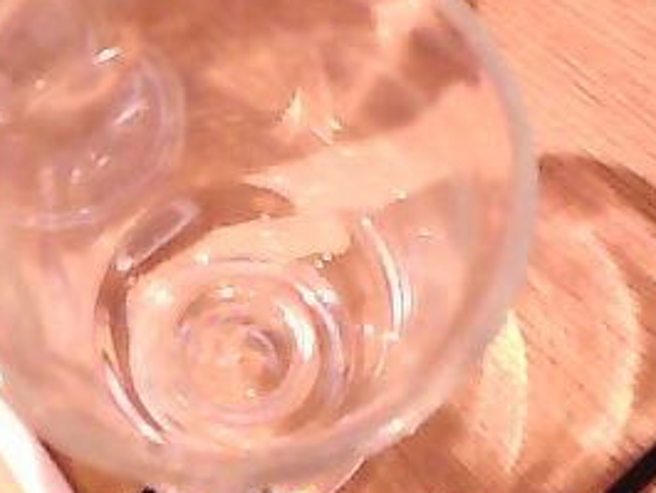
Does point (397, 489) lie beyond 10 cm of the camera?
Yes

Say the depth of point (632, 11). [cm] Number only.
23.6

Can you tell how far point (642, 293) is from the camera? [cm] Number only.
22.3

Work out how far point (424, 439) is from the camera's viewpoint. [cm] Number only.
22.1

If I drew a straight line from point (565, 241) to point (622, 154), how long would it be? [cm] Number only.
2.0

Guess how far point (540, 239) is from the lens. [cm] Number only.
22.9

